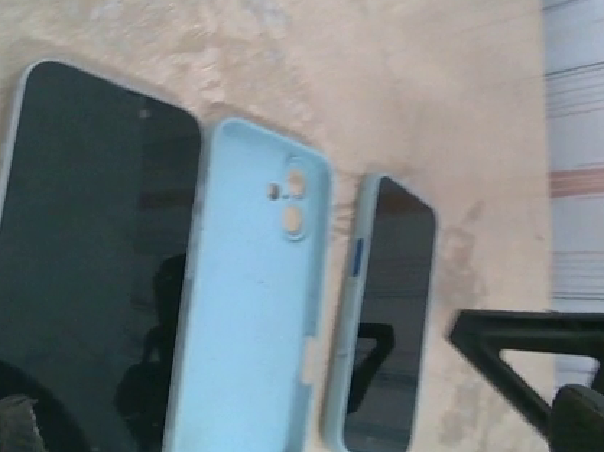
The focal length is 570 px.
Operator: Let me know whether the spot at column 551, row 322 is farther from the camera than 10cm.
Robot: yes
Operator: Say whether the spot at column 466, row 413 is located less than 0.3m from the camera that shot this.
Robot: no
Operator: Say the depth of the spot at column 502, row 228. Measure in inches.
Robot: approx. 17.8in
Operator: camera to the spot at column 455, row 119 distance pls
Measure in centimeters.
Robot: approx. 40.2cm
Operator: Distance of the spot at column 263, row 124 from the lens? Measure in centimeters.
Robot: approx. 25.8cm
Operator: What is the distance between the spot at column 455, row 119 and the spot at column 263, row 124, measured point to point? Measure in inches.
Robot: approx. 7.6in
